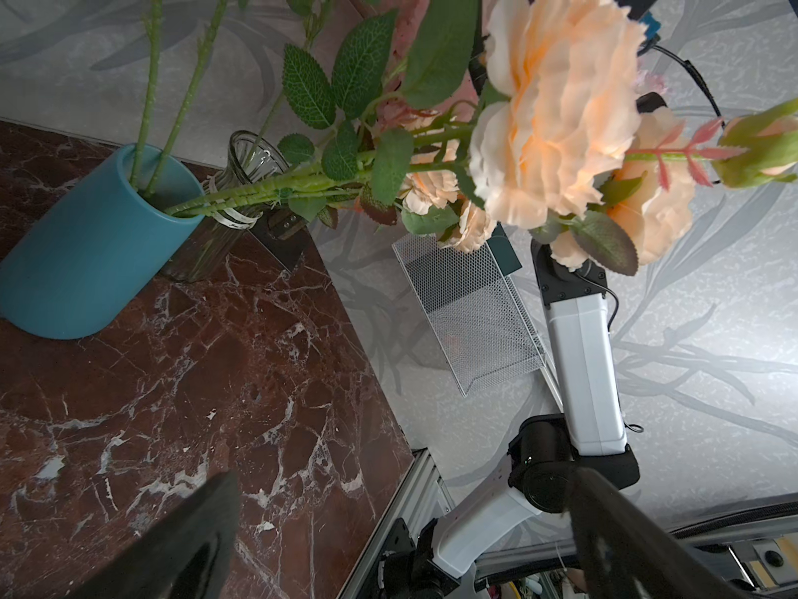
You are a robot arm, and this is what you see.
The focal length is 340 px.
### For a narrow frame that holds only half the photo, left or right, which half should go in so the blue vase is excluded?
right

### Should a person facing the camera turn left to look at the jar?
no

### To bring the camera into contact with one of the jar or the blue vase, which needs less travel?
the blue vase

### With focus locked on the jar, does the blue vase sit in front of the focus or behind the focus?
in front of the focus

